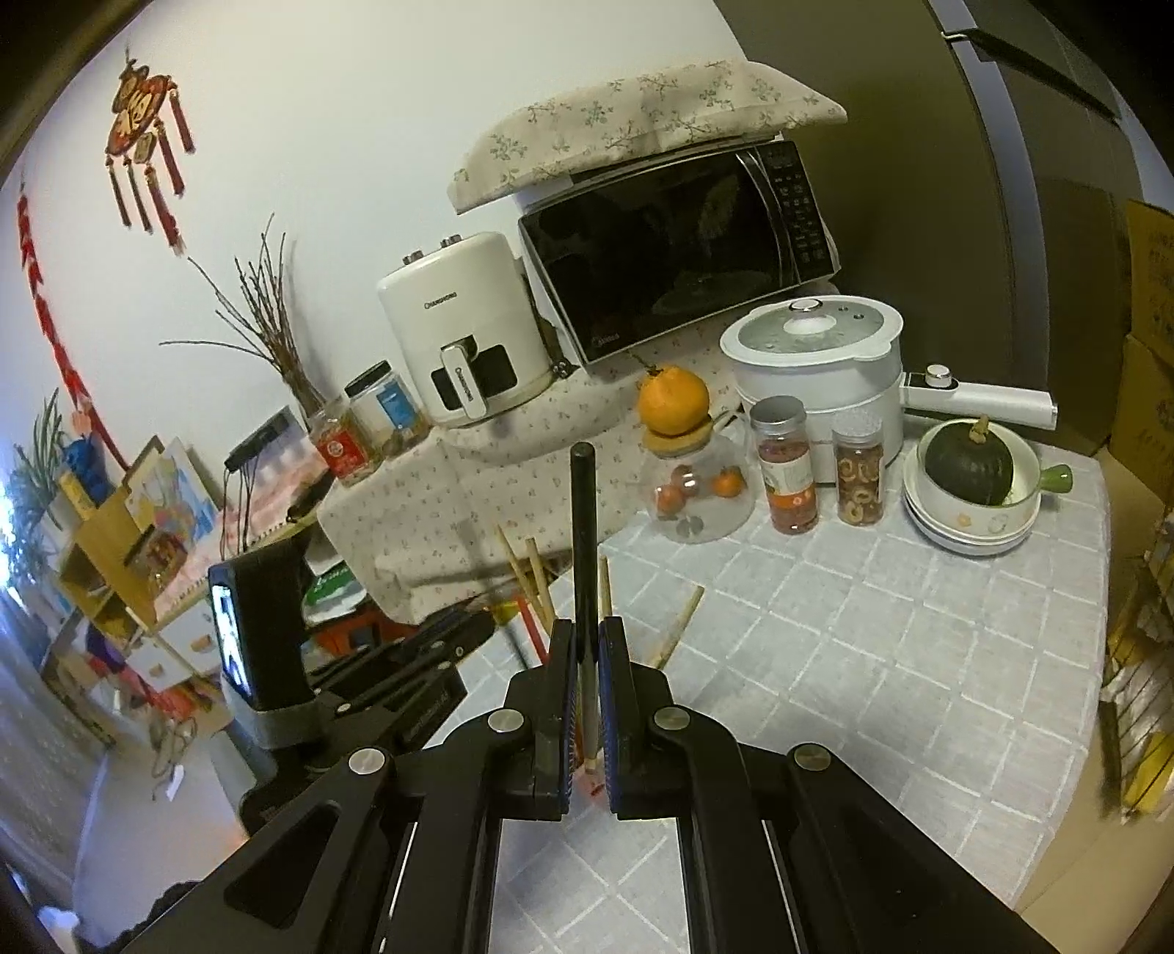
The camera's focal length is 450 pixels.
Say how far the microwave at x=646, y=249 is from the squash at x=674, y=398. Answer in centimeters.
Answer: 26
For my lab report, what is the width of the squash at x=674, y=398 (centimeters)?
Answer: 8
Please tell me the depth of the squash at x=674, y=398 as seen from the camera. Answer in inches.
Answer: 18
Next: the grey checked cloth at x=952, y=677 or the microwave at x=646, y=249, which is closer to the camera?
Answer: grey checked cloth
